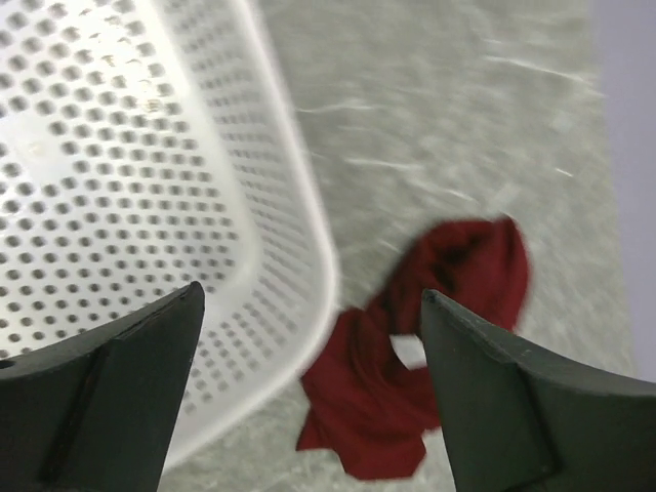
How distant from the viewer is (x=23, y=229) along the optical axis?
0.783 ft

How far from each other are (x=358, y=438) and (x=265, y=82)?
327 millimetres

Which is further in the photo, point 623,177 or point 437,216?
point 623,177

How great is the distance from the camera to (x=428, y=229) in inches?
15.59

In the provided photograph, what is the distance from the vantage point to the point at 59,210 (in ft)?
0.805

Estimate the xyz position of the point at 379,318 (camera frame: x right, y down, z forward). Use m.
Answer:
(0.049, 0.064, 0.371)

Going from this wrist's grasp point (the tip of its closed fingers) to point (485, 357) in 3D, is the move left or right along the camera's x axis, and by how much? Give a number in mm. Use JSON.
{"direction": "right", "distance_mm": 41}

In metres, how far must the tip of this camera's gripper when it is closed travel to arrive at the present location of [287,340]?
0.125

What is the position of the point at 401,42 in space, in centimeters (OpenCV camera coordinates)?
(6.2, -17.1, 33.0)

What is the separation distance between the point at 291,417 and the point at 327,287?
0.191 meters

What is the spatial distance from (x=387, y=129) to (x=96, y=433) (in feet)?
1.036

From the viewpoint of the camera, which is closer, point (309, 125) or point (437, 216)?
point (309, 125)

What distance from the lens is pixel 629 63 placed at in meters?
0.442

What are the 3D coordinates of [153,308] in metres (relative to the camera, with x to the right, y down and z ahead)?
(-0.051, 0.017, 0.118)

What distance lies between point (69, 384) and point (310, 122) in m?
0.268

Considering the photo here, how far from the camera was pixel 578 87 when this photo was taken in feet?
1.506

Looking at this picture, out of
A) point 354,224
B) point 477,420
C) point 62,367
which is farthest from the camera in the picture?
point 354,224

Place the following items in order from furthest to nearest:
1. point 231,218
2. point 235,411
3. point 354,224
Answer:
point 354,224, point 231,218, point 235,411

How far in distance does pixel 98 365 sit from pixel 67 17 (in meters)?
0.229

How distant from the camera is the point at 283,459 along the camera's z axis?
0.392 m

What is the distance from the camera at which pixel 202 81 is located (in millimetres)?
263

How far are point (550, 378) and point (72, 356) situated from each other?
0.092 m

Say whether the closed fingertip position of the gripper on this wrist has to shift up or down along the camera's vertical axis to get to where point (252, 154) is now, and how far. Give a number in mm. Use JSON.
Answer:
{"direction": "up", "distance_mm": 78}

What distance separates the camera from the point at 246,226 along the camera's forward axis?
0.307 metres

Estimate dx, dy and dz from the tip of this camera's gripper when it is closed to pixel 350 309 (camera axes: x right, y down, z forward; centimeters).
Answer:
(2.8, 3.9, 22.7)

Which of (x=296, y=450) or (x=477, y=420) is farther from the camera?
(x=296, y=450)

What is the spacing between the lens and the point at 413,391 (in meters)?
0.373
